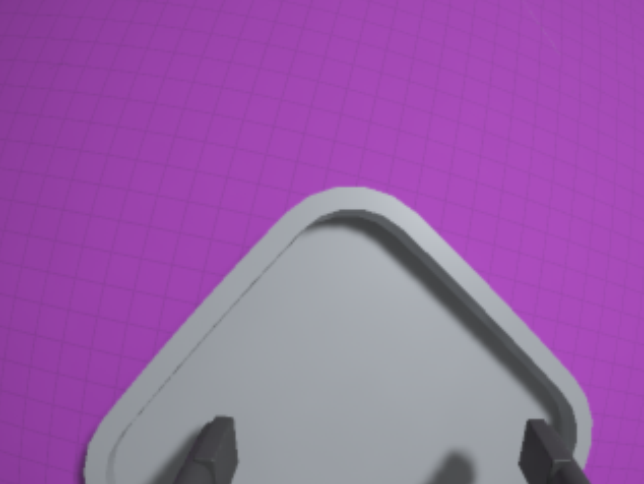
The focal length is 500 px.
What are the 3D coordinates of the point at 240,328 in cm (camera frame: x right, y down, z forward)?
(-2.9, 3.0, 17.3)

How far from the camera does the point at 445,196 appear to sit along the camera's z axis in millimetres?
196

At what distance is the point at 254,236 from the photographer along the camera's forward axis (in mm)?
183

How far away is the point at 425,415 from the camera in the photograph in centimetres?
17.7

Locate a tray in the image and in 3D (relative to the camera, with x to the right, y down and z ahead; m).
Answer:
(346, 411), at (0.009, 0.061, 0.173)

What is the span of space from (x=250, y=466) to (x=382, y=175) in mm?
120

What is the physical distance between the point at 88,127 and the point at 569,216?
204 millimetres

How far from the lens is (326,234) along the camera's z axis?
7.21 inches

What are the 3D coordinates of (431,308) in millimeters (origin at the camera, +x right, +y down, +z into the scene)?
(41, 24, 184)

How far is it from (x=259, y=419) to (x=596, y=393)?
146 mm

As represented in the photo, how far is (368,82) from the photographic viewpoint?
0.200 meters

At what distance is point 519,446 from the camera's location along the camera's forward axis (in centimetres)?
17.9

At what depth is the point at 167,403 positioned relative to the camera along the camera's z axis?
0.542 feet

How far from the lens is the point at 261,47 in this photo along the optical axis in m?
0.196
